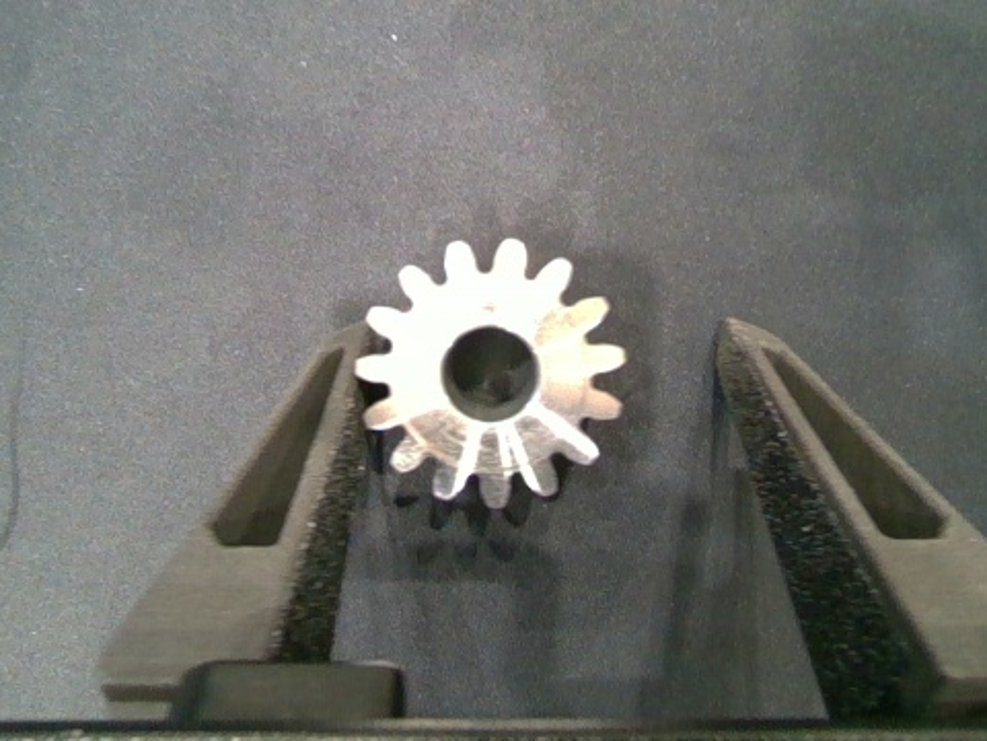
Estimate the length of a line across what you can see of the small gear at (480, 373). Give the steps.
Actual size ≈ 3.6 cm
Edge pixels: (356, 373), (599, 373)
Size in pixels = 599 - 356 = 243 px
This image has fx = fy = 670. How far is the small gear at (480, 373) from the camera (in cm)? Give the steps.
Depth = focal length * actual size / size in pixels = 670 * 3.6 / 243 = 9.9 cm
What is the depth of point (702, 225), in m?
0.126
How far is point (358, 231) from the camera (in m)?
0.127
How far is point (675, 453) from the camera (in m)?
0.130
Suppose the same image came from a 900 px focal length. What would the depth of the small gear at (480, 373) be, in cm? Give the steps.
Depth = focal length * actual size / size in pixels = 900 * 3.6 / 243 = 13.3 cm
